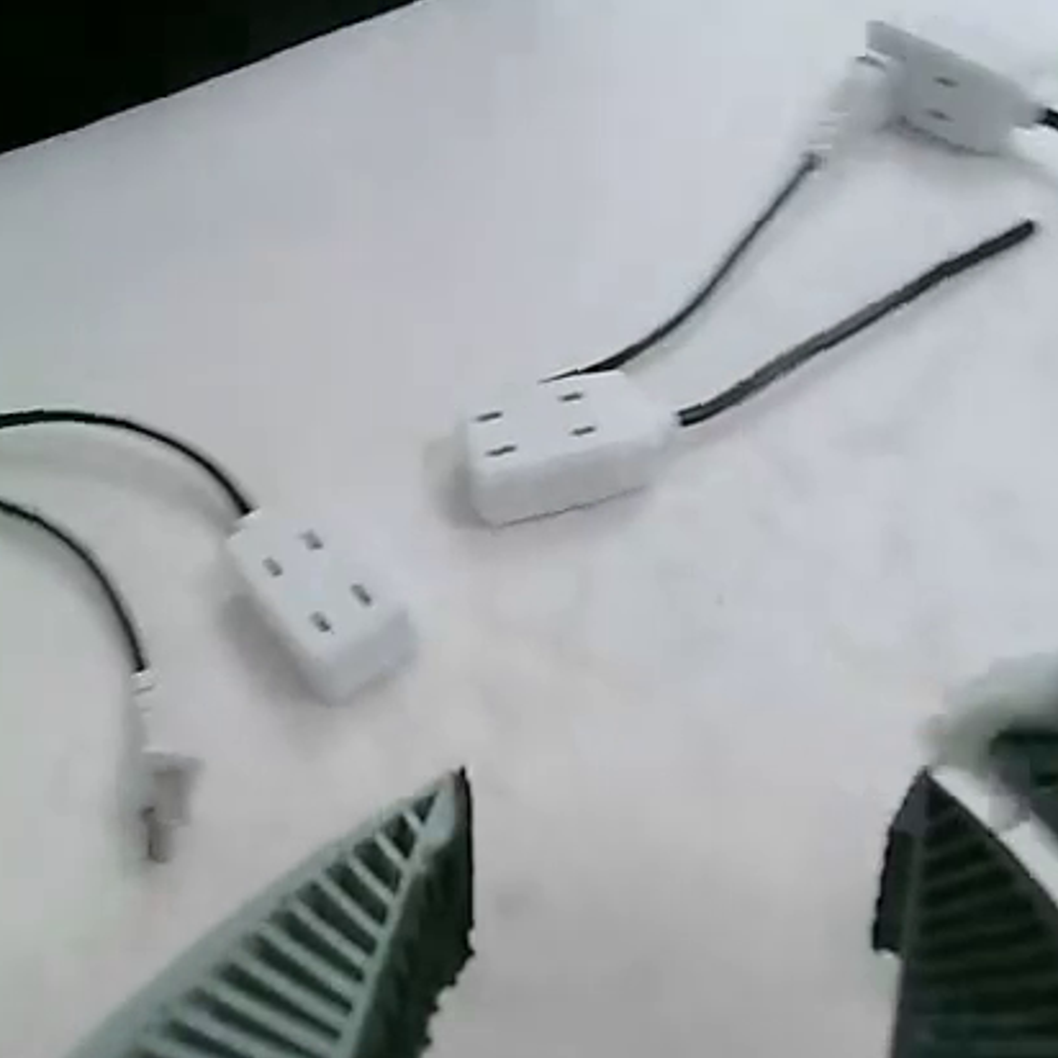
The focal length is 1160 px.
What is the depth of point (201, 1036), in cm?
8.9
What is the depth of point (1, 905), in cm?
26.8
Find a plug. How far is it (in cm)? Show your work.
Position in the image: (568, 442)
Edges: (464, 468), (674, 416)
Size in the image = sqrt((674 - 464)^2 + (468 - 416)^2) = 216 px
Real size ≈ 5.6 cm
Distance = focal length * real size / size in the image = 1160 * 5.6 / 216 = 30.1 cm
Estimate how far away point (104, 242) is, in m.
0.392
